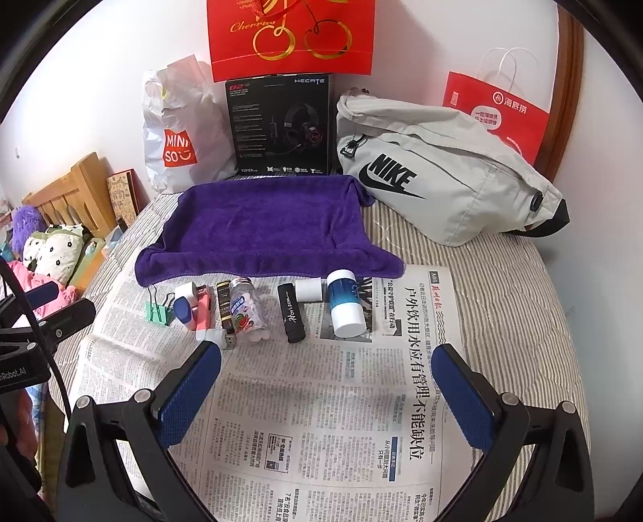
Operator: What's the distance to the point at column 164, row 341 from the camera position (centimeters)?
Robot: 25.8 centimeters.
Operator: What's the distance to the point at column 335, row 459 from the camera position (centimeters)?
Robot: 18.6 centimeters.
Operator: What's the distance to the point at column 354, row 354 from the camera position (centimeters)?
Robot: 26.4 centimeters.
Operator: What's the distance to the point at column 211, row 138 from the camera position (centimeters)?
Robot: 41.8 centimeters.
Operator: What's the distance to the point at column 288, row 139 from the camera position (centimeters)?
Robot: 45.3 centimeters.
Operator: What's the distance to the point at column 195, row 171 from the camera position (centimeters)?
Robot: 44.9 centimeters.
